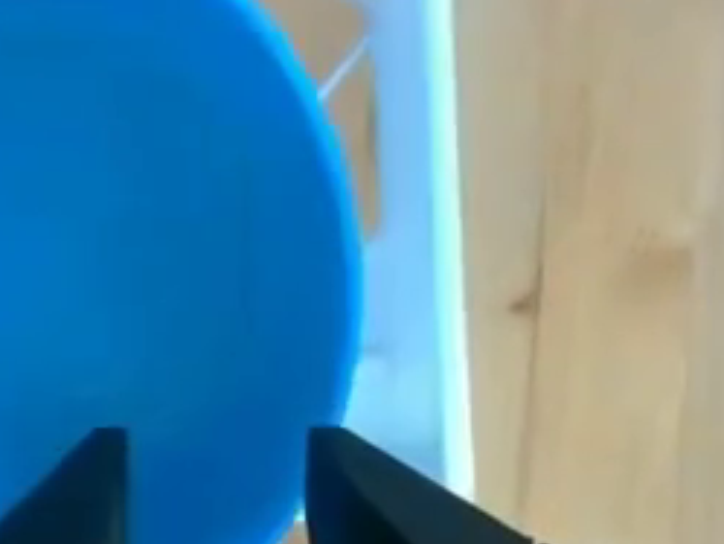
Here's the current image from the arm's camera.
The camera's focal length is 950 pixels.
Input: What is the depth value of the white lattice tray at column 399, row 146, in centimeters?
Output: 17.4 cm
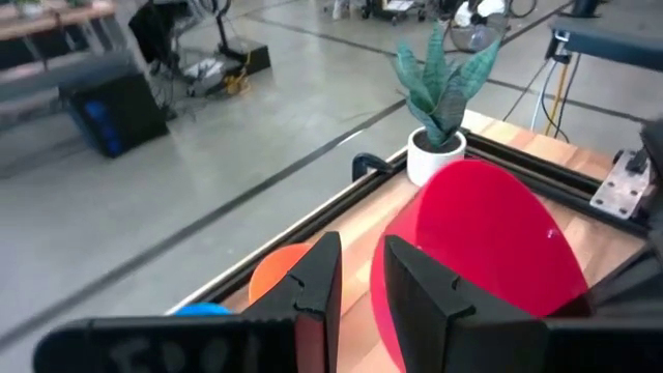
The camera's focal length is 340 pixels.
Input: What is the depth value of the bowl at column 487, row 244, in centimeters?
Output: 18.8 cm
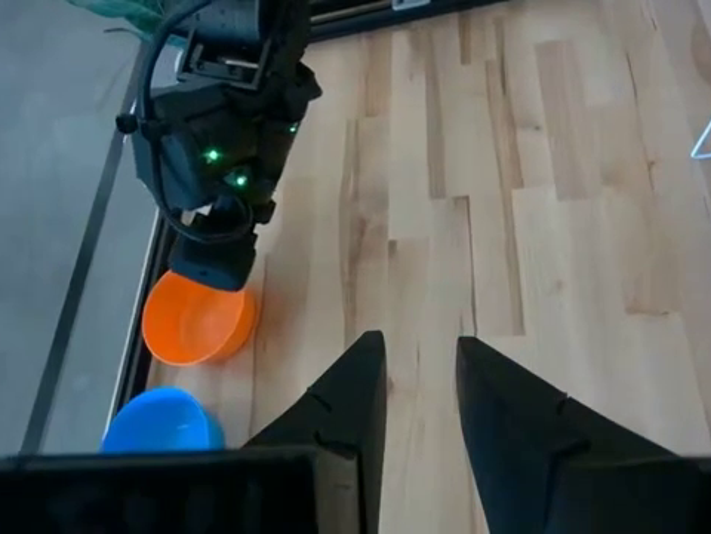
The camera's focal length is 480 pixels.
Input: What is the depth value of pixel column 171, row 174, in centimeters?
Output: 35.1 cm
